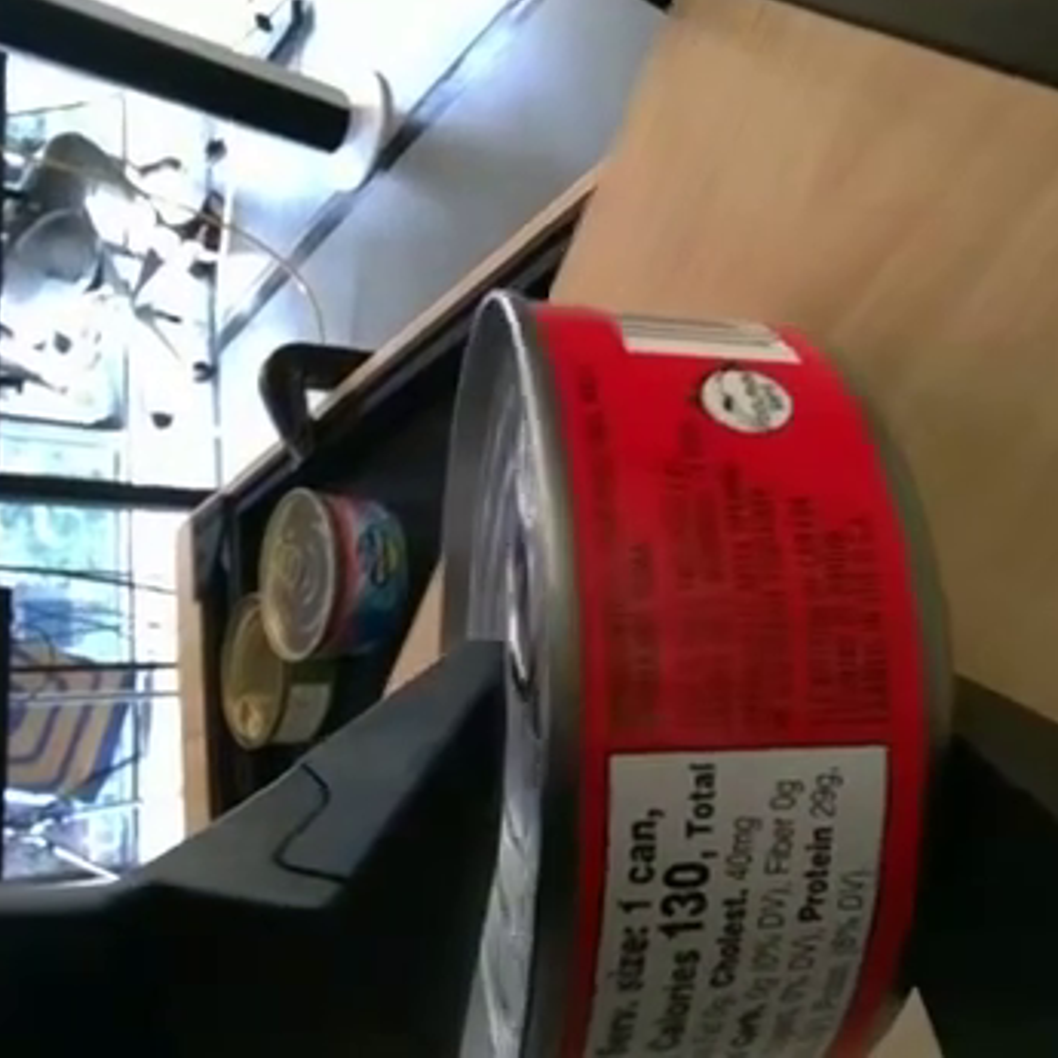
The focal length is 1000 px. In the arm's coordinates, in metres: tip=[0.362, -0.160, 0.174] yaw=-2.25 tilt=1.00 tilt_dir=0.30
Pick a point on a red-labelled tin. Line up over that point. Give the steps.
Red-labelled tin: at (716, 673)
Where the gripper would land: (854, 673)
Offset right in the image: about 0.026 m (as if seen from straight overhead; perspective puts the point's pixel left of the landing spot)
Offset up in the image: about 0.002 m
Image right, in the arm's axes = (cos(yaw), sin(yaw)) = (cos(-2.25), sin(-2.25)) = (-0.628, -0.778)
Image up, in the arm's axes = (-sin(yaw), cos(yaw)) = (0.778, -0.628)
Move = offset right * image right + offset up * image up = 0.026 * (-0.628, -0.778) + 0.002 * (0.778, -0.628) = (-0.015, -0.021) m
New position = tip + move = (0.362, -0.160) + (-0.015, -0.021) = (0.347, -0.181) m
Length of the move = sqrt((-0.015)^2 + (-0.021)^2) = 0.026 m
Lined up to begin with (within 0.02 m)? 0.026 >= 0.02, so no
